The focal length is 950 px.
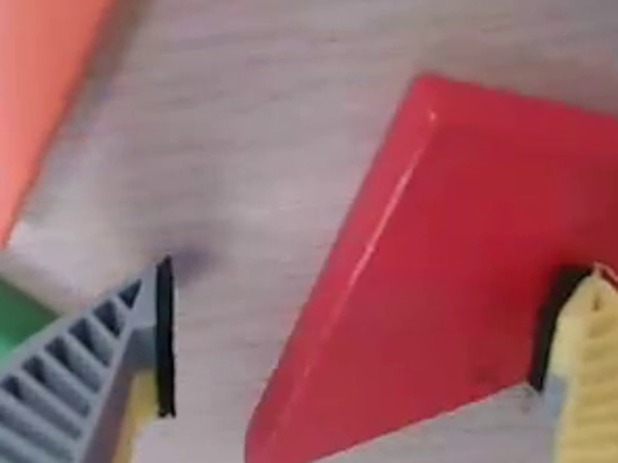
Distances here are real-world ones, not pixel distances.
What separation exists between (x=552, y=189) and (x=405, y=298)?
2.3 cm

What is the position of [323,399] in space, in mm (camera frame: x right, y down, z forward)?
(2, 23, 136)

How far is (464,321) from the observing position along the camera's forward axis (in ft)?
0.42

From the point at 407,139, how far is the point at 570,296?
0.03 m

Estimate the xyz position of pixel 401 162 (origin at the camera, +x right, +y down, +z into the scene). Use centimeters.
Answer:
(1.1, -0.8, 11.0)

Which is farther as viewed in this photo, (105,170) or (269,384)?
(269,384)

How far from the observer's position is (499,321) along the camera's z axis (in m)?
0.13

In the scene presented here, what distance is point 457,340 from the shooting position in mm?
132

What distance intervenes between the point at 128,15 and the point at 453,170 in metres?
0.04

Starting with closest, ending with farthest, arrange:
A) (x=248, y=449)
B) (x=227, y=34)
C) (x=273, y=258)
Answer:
1. (x=227, y=34)
2. (x=273, y=258)
3. (x=248, y=449)

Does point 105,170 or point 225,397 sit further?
point 225,397

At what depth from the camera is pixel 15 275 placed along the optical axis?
11.8 centimetres

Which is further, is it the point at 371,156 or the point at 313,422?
the point at 313,422

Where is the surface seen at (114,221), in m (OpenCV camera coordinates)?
(-0.023, -0.001, 0.113)

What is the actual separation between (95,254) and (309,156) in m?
0.03

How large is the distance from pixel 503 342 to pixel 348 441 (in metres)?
0.03

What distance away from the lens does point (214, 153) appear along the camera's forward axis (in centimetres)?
10.9

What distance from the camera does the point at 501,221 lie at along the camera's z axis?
0.12 meters

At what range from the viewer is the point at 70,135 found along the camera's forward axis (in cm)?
10.6

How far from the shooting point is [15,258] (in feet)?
0.38

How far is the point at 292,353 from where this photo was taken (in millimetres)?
133

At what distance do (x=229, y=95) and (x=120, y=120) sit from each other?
0.01 m

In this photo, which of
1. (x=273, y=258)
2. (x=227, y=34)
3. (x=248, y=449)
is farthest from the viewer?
(x=248, y=449)
